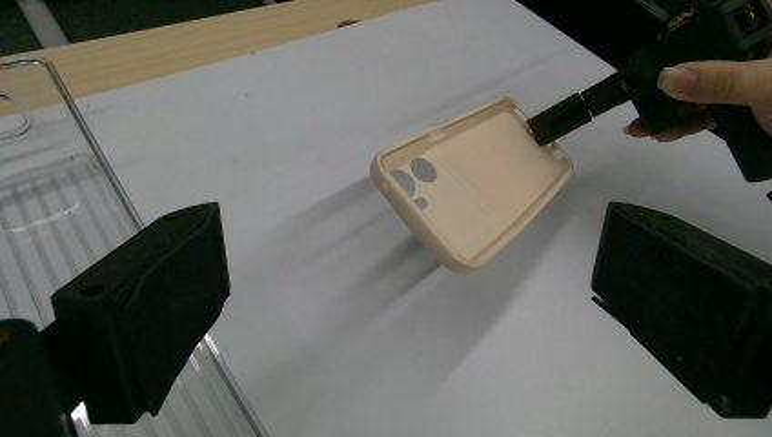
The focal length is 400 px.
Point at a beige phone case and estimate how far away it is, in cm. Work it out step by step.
Location: (467, 179)
Edge pixels: (430, 129), (522, 227)
Size in the image = sqrt((522 - 430)^2 + (227 - 129)^2) = 134 px
True size: about 8.2 cm
Distance from the camera = focal length * true size / size in the image = 400 * 8.2 / 134 = 24.5 cm
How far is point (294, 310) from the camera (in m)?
0.237
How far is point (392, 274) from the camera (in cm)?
26.7
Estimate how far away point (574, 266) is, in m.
0.306
